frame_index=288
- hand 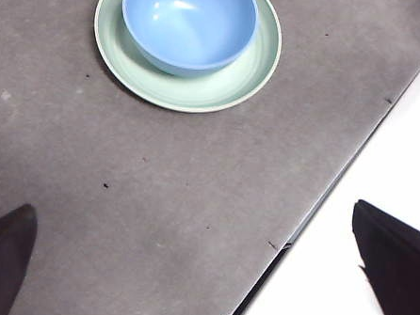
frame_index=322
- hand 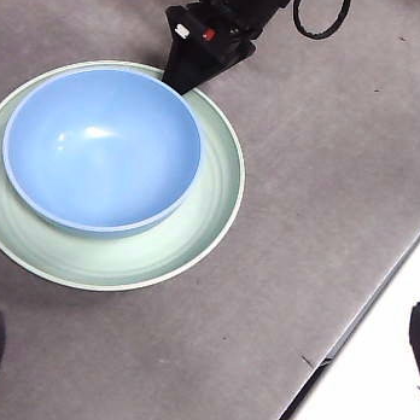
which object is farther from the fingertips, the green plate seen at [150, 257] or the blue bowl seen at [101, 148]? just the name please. blue bowl
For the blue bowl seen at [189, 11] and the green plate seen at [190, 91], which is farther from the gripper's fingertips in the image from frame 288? blue bowl
